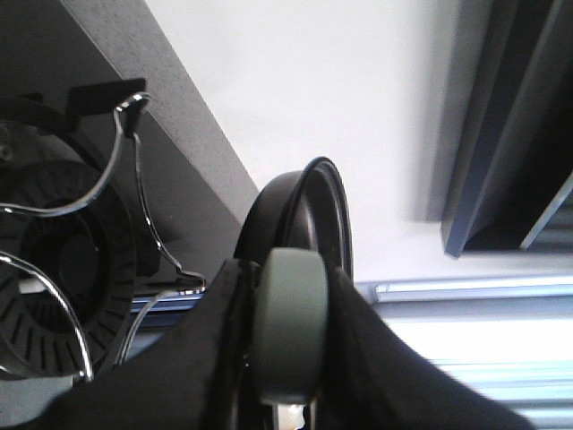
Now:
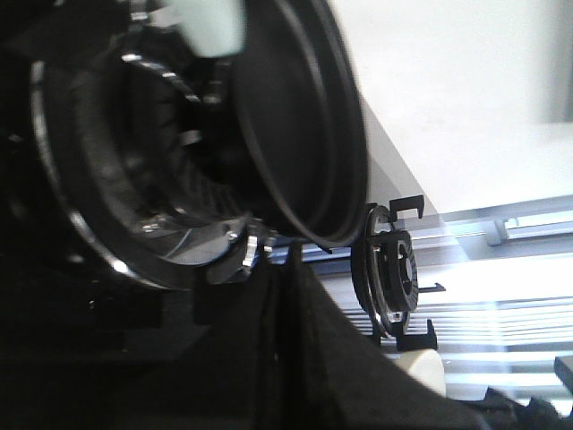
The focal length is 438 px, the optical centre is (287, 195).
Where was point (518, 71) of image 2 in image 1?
[387, 180]
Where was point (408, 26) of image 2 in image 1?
[296, 130]
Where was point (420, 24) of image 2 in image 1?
[306, 131]
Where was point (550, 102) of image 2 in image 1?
[411, 207]
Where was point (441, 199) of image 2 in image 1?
hidden
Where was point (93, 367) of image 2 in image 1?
out of view
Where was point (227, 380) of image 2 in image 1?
on the gripper
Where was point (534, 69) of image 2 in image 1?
[400, 181]
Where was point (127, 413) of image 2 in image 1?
on the gripper
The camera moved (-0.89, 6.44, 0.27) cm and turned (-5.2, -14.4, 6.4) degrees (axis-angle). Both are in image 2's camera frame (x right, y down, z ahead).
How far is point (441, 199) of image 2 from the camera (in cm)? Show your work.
Match in image 1: hidden, so can't triangulate
Depth by eye ≈ 111.0 cm
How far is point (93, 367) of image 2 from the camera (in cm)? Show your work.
Match in image 1: out of view, so can't triangulate
Depth by eye ≈ 19.3 cm
